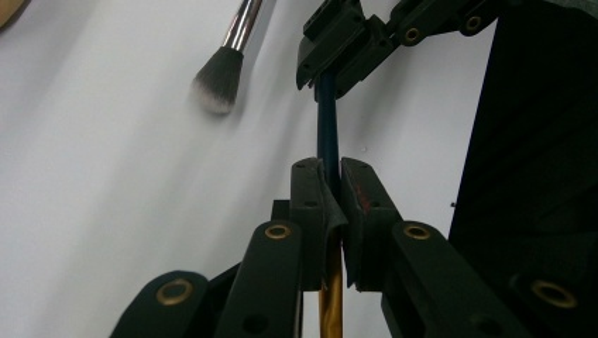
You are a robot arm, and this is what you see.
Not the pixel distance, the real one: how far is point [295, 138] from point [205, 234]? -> About 70 millimetres
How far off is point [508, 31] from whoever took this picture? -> About 250 millimetres
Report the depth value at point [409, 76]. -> About 183 millimetres
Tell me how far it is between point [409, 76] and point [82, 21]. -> About 194 millimetres
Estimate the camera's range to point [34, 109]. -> About 164 millimetres
